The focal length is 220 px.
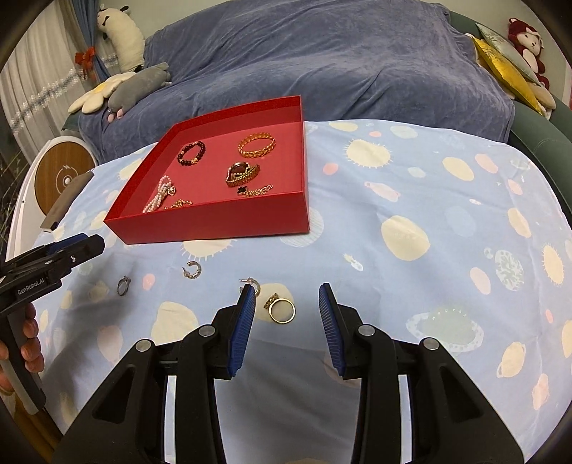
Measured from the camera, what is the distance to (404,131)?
0.299 meters

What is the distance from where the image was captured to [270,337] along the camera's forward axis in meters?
0.152

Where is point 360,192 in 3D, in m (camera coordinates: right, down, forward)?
(0.079, -0.042, 0.223)

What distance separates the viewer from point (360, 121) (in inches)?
13.13

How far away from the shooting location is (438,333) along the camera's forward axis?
12.7cm

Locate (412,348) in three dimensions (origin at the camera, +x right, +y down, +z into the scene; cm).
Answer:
(4.9, 4.5, 6.6)

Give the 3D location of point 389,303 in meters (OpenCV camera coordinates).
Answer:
(0.080, 0.056, 0.152)

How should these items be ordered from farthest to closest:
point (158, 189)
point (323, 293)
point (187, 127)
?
point (187, 127), point (158, 189), point (323, 293)

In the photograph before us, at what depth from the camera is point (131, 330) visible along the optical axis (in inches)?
6.35

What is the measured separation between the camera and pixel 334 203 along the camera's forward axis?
0.726 ft

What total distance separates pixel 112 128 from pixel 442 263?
1.402 m

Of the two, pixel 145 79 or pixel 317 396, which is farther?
pixel 145 79

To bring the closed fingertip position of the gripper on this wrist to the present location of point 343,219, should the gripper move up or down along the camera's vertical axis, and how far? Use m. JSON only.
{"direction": "up", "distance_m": 0.048}

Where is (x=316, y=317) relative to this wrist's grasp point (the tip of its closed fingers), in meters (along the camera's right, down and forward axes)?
(0.022, 0.029, 0.027)

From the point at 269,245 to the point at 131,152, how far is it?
1126 mm

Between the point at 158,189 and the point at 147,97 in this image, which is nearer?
the point at 158,189

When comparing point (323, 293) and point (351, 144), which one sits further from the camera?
point (351, 144)

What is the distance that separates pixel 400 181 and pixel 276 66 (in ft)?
2.556

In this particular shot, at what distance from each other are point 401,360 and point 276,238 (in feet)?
0.523

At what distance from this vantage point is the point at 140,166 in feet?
0.870

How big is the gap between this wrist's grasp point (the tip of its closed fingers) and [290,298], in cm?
4.3

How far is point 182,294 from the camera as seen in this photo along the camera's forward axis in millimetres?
182

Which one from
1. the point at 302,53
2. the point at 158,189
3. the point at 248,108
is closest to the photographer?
the point at 158,189

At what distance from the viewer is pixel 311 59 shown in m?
0.702

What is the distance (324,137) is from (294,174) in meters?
0.102

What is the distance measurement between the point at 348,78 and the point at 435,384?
0.823 metres

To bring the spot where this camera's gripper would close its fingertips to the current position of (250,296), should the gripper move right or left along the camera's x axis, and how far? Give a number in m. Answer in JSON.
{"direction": "left", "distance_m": 0.020}
